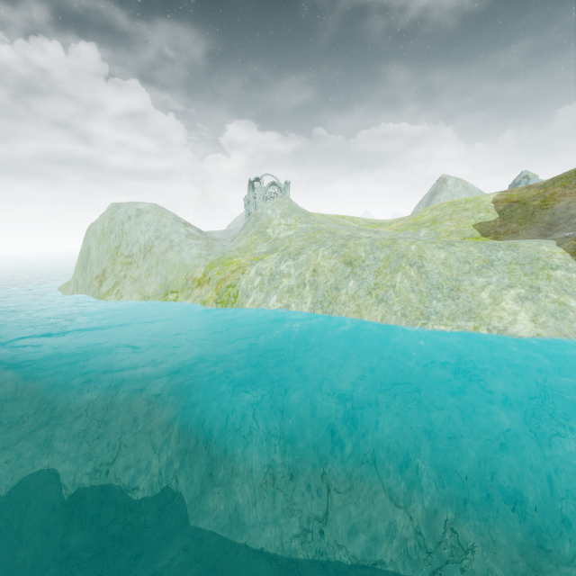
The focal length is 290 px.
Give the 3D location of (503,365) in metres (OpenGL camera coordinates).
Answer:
(7.96, -2.87, -10.63)

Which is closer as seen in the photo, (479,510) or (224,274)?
(479,510)

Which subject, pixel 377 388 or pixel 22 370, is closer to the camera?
pixel 377 388

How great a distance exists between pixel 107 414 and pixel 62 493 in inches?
145

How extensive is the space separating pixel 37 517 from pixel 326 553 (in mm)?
12969

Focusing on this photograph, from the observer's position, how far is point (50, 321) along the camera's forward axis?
2578 cm

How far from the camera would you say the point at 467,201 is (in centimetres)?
2539

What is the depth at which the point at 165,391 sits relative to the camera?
1627 centimetres

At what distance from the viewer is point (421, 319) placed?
13.0m

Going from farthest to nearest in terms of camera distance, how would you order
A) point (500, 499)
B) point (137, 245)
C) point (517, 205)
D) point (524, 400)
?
point (137, 245) → point (517, 205) → point (524, 400) → point (500, 499)

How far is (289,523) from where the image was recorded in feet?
33.2

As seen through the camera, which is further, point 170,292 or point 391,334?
point 170,292

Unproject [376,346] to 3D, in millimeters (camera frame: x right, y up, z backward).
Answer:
(4057, -2657, -13180)

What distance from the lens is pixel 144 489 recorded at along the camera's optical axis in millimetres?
13344

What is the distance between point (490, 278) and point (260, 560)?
14704mm

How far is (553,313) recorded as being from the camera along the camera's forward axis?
11.6m

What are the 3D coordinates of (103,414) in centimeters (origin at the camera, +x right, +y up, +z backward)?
(-1027, -706, -1608)

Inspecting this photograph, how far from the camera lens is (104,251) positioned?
26.7 m

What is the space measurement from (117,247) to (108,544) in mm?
21924

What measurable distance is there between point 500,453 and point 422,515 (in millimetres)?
3161

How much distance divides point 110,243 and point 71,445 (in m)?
18.1

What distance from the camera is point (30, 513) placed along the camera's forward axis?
13.0 metres

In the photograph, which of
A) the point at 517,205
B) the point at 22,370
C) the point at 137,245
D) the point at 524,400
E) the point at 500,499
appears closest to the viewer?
the point at 500,499
